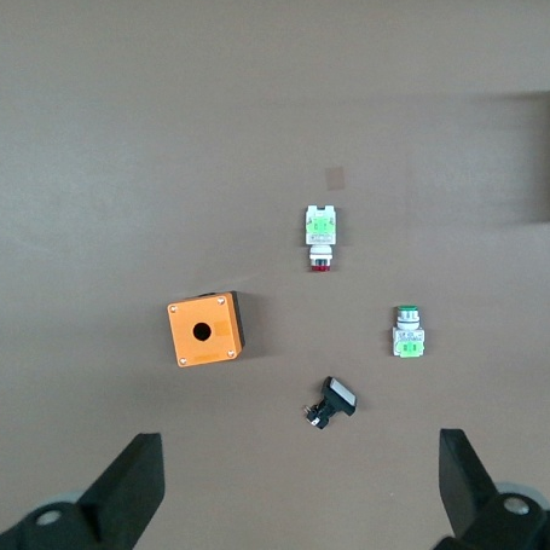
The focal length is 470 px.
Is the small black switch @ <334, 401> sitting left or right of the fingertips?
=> Right, that's it.
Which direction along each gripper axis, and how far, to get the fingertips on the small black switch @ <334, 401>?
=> Using the gripper's own axes, the move from the fingertips to the small black switch @ <334, 401> is 1.0 cm to the right, 14.9 cm down and 41.9 cm forward.
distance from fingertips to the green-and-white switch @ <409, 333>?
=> roughly 44.6 cm
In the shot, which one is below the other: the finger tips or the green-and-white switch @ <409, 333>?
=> In the shot, the finger tips are below the green-and-white switch @ <409, 333>.
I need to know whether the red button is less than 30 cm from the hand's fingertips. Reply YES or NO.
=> NO.
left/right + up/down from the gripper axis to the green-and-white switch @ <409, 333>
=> Shift 10.6 cm to the right and 6.2 cm down.
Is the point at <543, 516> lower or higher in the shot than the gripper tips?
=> In the shot, the point at <543, 516> appears lower than the gripper tips.
